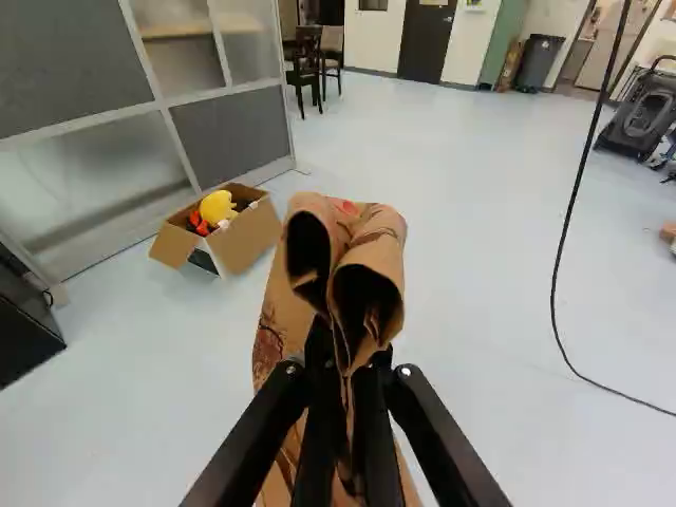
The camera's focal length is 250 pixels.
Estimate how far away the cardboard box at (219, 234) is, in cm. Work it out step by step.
Real size ≈ 58.2 cm
Opposite edges: (168, 265), (271, 205)
Size in the image = sqrt((271 - 168)^2 + (265 - 205)^2) = 119 px
Depth = focal length * real size / size in the image = 250 * 58.2 / 119 = 122.3 cm
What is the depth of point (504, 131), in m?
3.219
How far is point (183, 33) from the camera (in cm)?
119.5
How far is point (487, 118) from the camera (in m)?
3.651
